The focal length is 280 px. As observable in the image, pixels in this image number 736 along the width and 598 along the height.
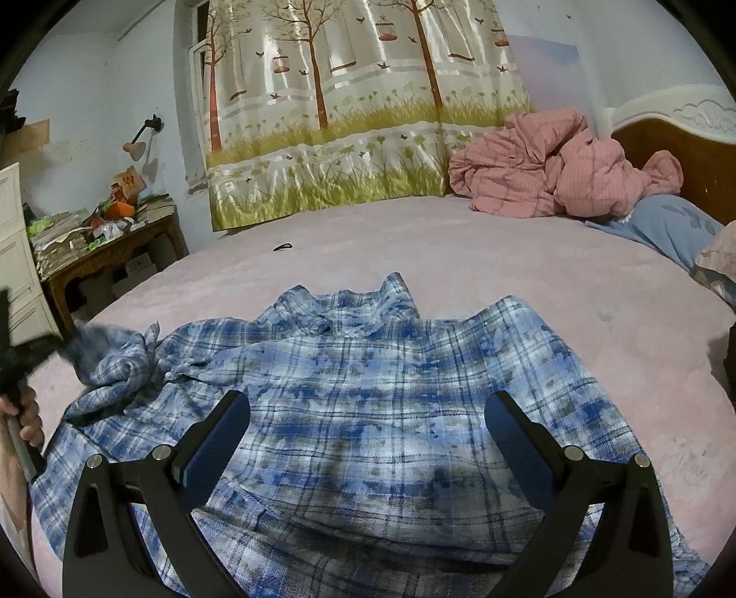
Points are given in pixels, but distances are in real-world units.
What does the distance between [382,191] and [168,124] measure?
1.414 meters

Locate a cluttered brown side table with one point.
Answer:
(111,249)

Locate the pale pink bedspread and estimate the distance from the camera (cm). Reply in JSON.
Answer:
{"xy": [460, 239], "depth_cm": 57.7}

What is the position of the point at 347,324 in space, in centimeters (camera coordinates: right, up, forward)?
(-2.4, -1.7, 34.5)

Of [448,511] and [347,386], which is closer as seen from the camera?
[448,511]

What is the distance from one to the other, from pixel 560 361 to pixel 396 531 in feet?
0.509

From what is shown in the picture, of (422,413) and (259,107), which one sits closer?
(422,413)

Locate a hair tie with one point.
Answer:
[283, 247]

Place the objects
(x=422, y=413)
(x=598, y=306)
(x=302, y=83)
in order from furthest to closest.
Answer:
(x=302, y=83) → (x=598, y=306) → (x=422, y=413)

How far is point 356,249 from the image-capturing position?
61.5 centimetres

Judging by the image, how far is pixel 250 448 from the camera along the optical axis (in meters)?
0.189

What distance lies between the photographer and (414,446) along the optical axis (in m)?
0.169

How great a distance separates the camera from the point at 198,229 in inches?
56.26

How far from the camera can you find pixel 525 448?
72mm

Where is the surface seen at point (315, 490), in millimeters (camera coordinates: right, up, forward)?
(-32, -111, 147)

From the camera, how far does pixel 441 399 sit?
209 millimetres

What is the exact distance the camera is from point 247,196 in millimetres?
1164

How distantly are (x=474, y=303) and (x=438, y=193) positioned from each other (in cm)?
87.7

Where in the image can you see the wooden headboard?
(690, 152)

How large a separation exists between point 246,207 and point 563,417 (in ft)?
4.515

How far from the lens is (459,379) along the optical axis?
8.91 inches
